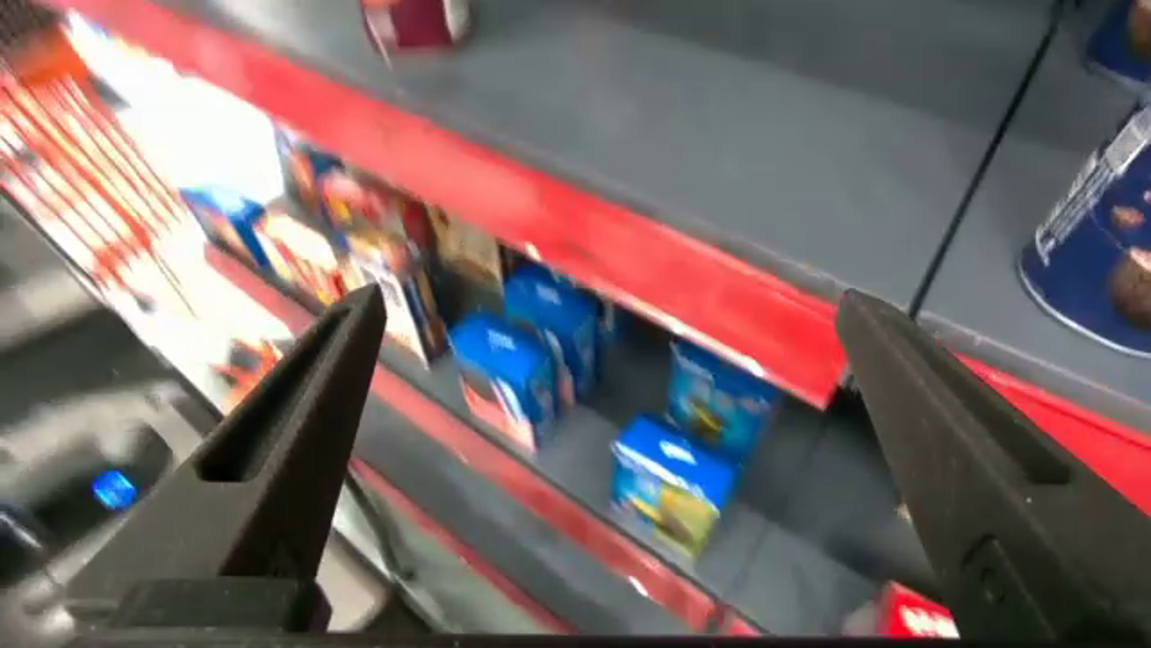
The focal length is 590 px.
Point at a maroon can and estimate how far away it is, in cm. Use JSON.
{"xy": [441, 29], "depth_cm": 33.5}
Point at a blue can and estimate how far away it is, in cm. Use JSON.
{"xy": [1085, 261], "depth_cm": 19.4}
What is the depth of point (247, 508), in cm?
7.2
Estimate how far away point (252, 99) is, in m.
0.398
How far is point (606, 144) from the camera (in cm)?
29.1
